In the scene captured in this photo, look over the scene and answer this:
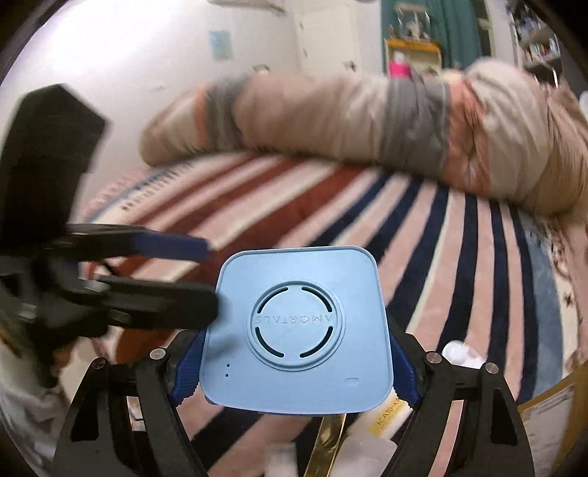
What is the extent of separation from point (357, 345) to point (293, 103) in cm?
55.8

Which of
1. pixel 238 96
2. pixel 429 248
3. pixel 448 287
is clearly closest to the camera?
pixel 448 287

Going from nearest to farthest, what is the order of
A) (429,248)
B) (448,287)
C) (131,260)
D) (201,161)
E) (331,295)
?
1. (331,295)
2. (448,287)
3. (429,248)
4. (131,260)
5. (201,161)

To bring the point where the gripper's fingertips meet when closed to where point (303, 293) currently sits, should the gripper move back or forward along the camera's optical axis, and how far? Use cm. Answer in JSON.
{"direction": "back", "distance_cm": 3.3}

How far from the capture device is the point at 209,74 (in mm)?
1708

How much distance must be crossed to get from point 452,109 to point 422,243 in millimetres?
317

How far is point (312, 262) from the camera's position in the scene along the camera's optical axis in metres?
0.11

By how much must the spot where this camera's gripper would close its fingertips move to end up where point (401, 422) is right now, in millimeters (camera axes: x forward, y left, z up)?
(3, -89, -107)

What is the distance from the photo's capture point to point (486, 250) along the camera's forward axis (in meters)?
0.27

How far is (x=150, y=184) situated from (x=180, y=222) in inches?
13.88

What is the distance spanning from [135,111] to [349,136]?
2021mm

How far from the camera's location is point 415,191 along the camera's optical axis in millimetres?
415

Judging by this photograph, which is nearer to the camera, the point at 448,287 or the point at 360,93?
the point at 448,287

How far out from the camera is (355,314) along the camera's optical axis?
8.6 centimetres

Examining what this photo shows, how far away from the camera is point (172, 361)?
0.07 meters

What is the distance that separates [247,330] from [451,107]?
1.745ft

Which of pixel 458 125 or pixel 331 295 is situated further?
pixel 458 125

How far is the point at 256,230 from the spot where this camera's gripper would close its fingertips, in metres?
0.24

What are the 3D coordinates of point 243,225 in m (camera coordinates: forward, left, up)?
(0.362, 0.082, 0.041)

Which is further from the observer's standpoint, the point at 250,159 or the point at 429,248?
the point at 250,159

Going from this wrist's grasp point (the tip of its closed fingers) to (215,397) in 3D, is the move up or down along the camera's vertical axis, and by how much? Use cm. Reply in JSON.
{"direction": "down", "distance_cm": 2.2}

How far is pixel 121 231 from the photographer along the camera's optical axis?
0.12 metres

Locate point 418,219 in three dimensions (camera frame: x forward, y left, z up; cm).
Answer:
(34.3, -21.2, 5.3)

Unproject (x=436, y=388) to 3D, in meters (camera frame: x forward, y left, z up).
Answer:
(0.051, -0.045, -0.044)

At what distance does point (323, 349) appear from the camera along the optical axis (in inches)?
3.07

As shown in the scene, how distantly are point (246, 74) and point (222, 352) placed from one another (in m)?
0.74

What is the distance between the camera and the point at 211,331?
0.296 feet
